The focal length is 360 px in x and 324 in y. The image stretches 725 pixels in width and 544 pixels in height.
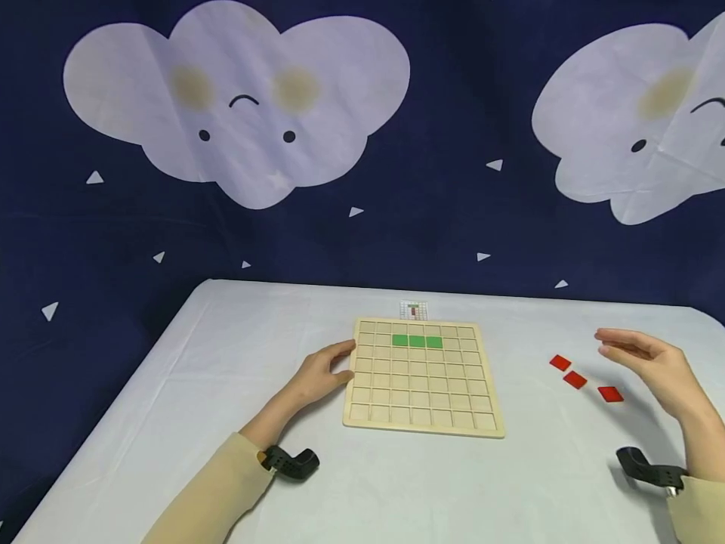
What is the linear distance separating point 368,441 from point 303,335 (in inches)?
9.01

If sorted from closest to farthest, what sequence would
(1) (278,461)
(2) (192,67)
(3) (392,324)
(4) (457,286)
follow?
(1) (278,461)
(2) (192,67)
(3) (392,324)
(4) (457,286)

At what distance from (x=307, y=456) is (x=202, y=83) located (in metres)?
0.56

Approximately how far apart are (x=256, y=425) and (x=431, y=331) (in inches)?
13.23

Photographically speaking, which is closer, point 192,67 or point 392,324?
point 192,67

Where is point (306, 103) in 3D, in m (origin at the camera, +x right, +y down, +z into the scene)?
(-0.077, -0.255, 0.486)

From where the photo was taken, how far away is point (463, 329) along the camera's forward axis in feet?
2.10

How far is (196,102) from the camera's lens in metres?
0.49

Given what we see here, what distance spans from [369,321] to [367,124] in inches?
14.29

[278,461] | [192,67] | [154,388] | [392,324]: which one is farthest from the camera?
[392,324]

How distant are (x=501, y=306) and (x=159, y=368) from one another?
0.62 meters

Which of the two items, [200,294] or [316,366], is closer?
[316,366]

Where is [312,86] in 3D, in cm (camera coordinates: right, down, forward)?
(-6.6, -27.4, 47.3)

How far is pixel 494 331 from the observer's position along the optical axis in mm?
631

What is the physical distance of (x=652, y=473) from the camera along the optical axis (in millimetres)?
402

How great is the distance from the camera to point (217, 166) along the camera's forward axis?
0.56 metres

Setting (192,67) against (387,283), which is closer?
(192,67)

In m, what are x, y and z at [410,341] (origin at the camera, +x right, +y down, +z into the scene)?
(0.083, 0.134, 0.615)

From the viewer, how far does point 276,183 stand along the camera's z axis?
57.3cm

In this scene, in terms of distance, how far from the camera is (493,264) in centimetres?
67.7

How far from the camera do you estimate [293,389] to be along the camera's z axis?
480 millimetres

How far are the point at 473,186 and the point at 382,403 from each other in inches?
15.57

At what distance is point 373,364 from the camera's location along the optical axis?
576 millimetres
